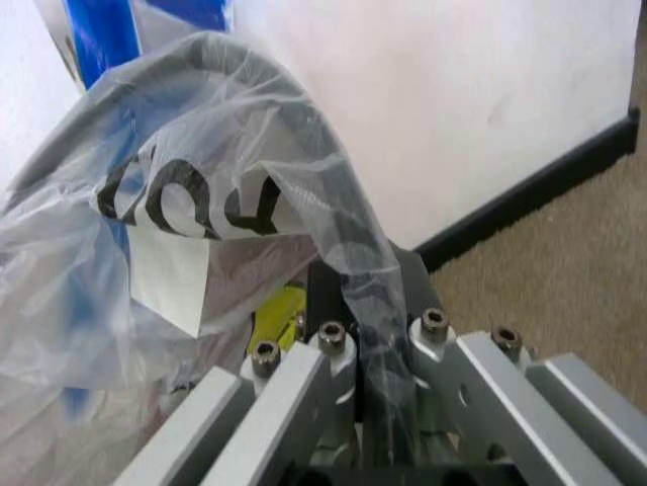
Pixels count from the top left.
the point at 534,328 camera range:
43 cm.
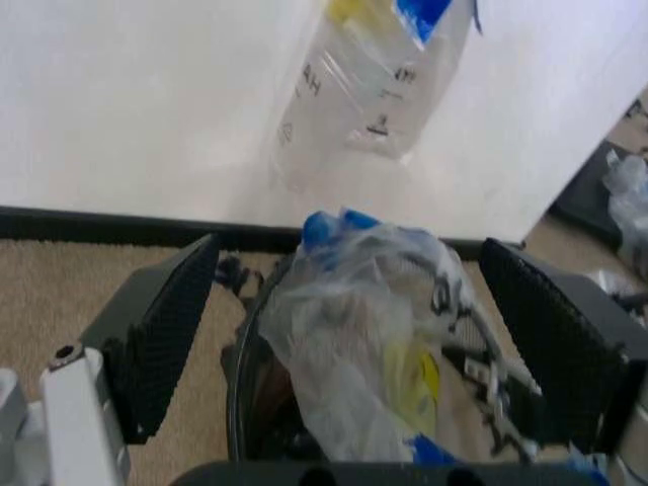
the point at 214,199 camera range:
54 cm.
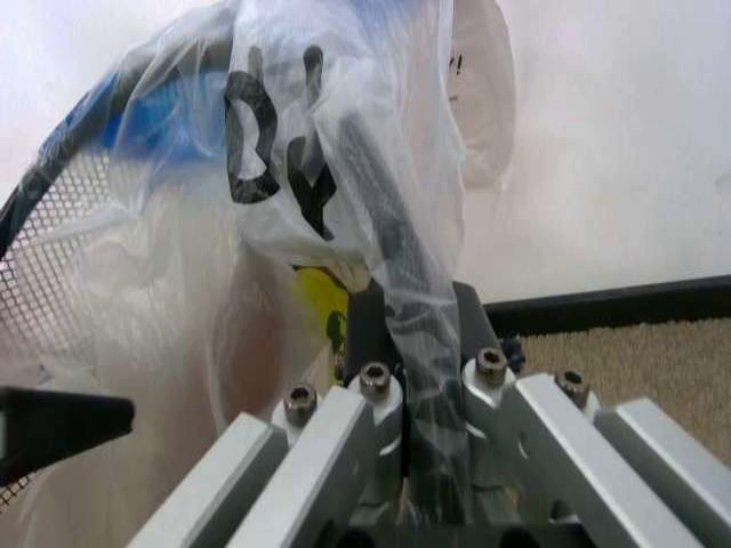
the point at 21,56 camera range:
43 cm.
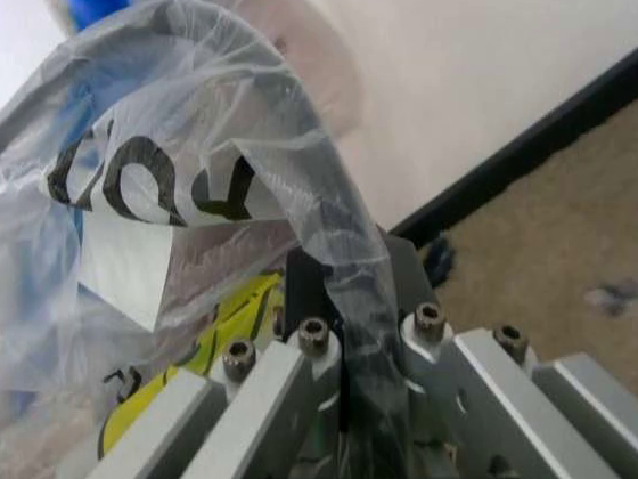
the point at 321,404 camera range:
9 cm.
